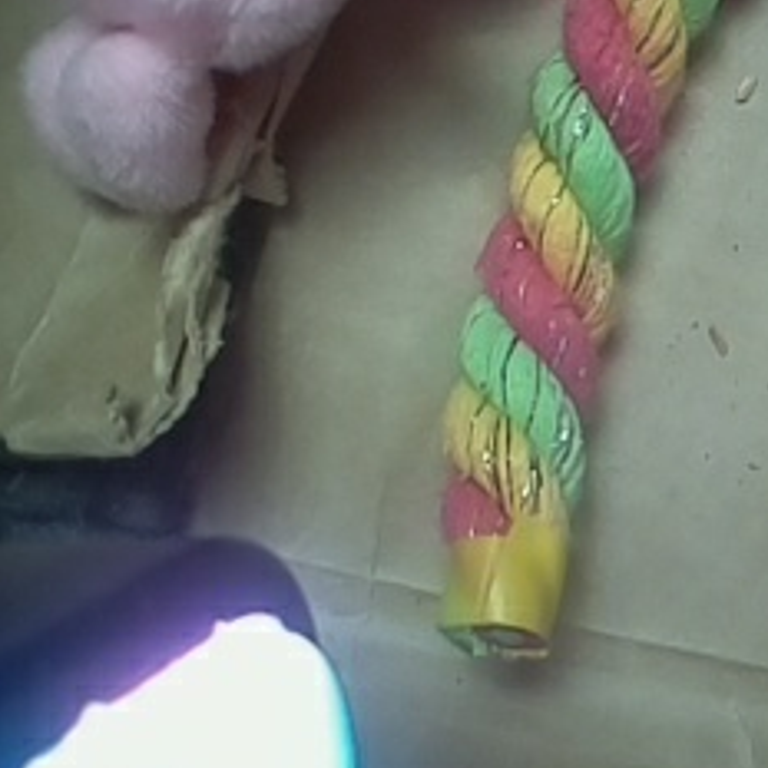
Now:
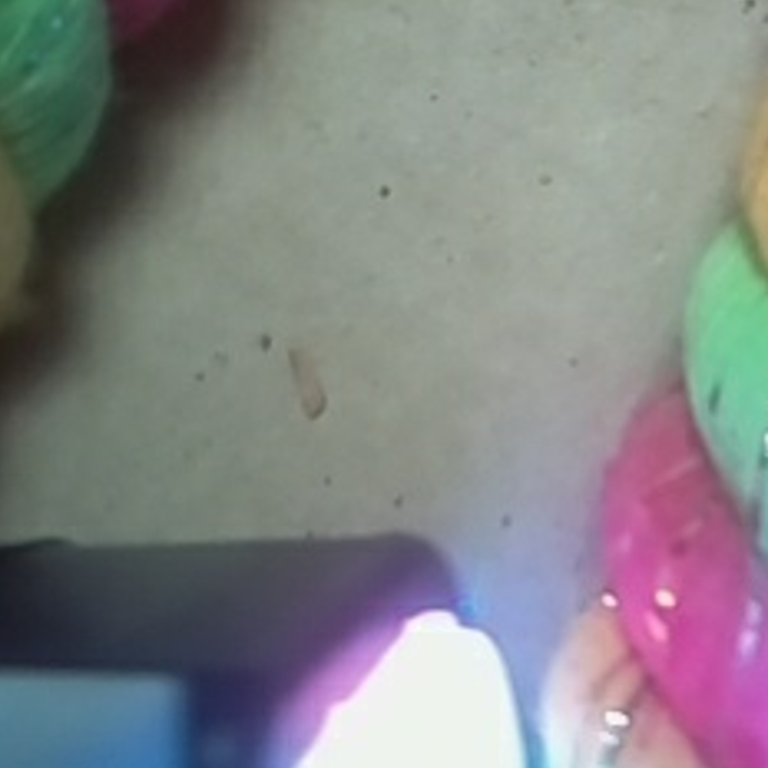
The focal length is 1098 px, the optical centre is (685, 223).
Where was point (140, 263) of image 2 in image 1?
[635, 298]
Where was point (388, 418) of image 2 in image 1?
[759, 349]
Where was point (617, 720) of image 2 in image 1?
out of view
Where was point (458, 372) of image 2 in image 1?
out of view
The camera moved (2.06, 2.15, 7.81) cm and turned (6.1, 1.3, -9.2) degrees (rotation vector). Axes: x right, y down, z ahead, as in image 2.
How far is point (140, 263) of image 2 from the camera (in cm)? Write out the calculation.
In image 1: (635, 298)
Lens distortion: too large to triangulate
Estimated depth ≈ 6.6 cm
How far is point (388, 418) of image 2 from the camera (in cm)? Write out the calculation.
In image 1: (759, 349)
Lens distortion: small
With the camera's turn undone = (759, 349) rotated by (-6.1, -1.3, 9.2) degrees = (704, 477)
Parallax in x = 704 - 388 = 316 px
Pixels from centre = 704 - 685 = 19 px
Depth = (focal length · move right - pixels from centre · move ahead) / parallax = (1098 · 2.06 - 19 · 7.81) / 316 = (2261.88 - 148.39) / 316 = 2113.49 / 316 = 6.7 cm
